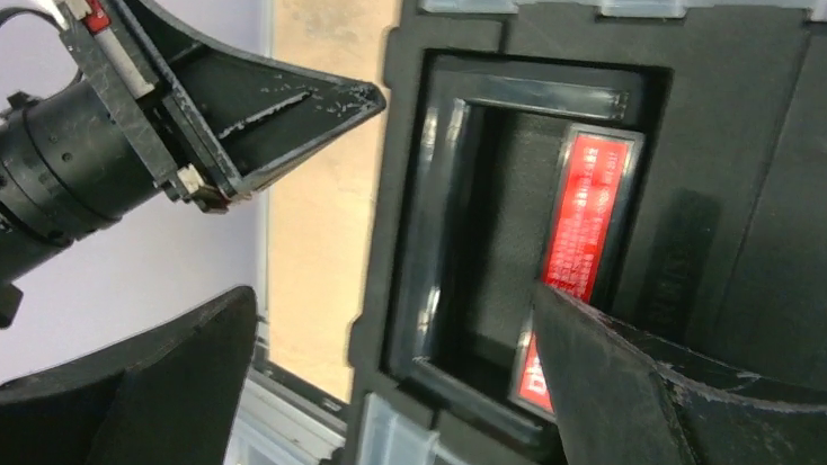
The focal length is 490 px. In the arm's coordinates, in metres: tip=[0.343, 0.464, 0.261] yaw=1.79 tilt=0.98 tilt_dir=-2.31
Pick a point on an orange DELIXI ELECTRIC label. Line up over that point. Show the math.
Orange DELIXI ELECTRIC label: pixel (597, 153)
Spot straight below the gripper: (467, 282)
Error right in the picture: about 0.049 m
Error up in the picture: about 0.045 m
Picture right, in the arm's axes = (cos(yaw), sin(yaw)) = (cos(1.79), sin(1.79)) = (-0.217, 0.976)
Picture up, in the arm's axes = (-sin(yaw), cos(yaw)) = (-0.976, -0.217)
Move = error right * picture right + error up * picture up = 0.049 * (-0.217, 0.976) + 0.045 * (-0.976, -0.217) = (-0.055, 0.038) m
Goal = tip + move = (0.343, 0.464) + (-0.055, 0.038) = (0.288, 0.502) m
Distance to move = sqrt((-0.055)^2 + 0.038^2) = 0.067 m
Lined up to begin with (within 0.02 m)? 0.067 >= 0.02, so no
